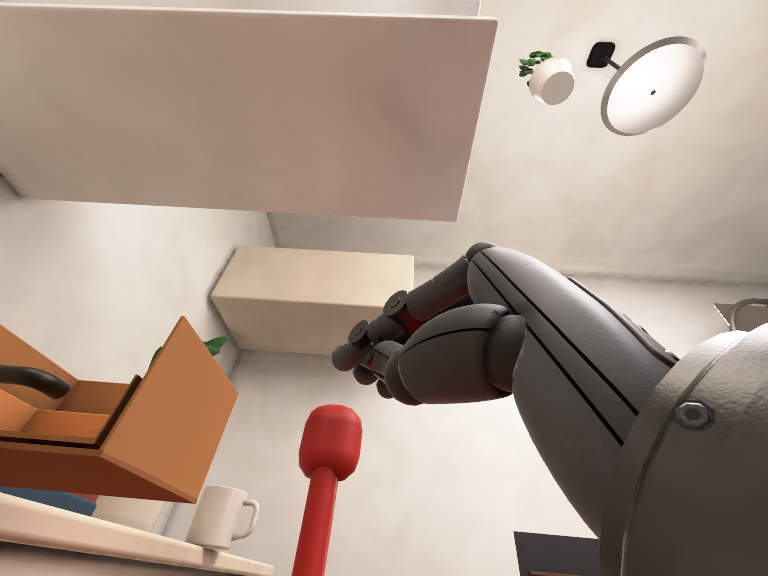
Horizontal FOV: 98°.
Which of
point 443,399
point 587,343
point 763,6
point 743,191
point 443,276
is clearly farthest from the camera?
point 743,191

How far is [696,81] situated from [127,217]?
7.883ft

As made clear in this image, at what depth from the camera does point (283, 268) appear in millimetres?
2118

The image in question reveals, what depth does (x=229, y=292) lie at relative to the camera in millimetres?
1975

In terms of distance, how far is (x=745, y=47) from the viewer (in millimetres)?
1750

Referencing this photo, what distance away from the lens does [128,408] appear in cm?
18.5

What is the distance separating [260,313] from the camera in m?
2.044

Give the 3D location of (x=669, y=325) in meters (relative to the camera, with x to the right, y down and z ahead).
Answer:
(2.260, 0.297, 2.635)

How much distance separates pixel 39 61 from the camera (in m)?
0.710

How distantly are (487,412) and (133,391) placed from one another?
7.317ft

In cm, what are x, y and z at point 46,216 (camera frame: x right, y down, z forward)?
(-107.0, -22.7, 105.5)

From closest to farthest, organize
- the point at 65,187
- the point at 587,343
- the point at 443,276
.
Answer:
1. the point at 587,343
2. the point at 443,276
3. the point at 65,187

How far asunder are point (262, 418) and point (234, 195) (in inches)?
64.44

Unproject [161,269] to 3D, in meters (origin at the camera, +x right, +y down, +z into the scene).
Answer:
(-1.057, -0.088, 1.581)

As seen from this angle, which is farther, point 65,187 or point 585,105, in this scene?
point 585,105

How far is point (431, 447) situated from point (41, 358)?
6.611 feet

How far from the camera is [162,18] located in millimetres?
639

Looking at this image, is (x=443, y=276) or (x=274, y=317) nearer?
(x=443, y=276)

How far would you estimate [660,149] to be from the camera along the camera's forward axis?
215.9cm

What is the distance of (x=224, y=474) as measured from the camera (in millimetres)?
1884

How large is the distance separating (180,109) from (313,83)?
32.4cm

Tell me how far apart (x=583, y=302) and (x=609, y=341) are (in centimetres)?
1.3
